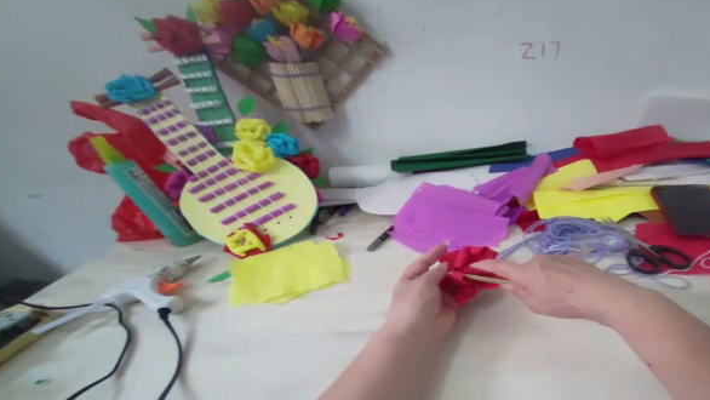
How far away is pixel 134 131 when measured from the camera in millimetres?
726

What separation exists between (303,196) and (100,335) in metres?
0.34

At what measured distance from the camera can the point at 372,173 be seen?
0.77 meters

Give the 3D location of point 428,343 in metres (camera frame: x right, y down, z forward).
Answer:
(0.056, 0.155, 0.289)

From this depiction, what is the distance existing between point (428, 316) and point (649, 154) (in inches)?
20.62

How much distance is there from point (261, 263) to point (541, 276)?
0.39m

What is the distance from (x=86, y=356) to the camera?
0.45m

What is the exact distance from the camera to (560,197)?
51.8 cm

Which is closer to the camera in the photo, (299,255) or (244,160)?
(299,255)

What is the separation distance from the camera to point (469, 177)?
670 mm

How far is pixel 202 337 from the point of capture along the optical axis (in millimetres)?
428

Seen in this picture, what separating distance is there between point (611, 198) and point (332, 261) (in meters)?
0.42

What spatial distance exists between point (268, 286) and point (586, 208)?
0.45 metres

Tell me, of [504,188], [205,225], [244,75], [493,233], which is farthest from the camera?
[244,75]

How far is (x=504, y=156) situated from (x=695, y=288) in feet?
1.56

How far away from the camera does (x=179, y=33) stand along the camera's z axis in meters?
0.72

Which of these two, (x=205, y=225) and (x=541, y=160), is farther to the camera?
(x=205, y=225)

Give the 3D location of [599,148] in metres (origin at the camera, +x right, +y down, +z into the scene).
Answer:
(0.378, -0.115, 0.560)

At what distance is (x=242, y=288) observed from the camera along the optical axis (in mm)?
500

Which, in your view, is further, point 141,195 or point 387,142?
point 387,142

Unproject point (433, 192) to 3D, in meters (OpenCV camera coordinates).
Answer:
(0.116, -0.016, 0.578)

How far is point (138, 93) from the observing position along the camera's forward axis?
0.73 metres

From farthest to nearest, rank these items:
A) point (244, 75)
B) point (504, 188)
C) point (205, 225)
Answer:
point (244, 75) > point (205, 225) > point (504, 188)
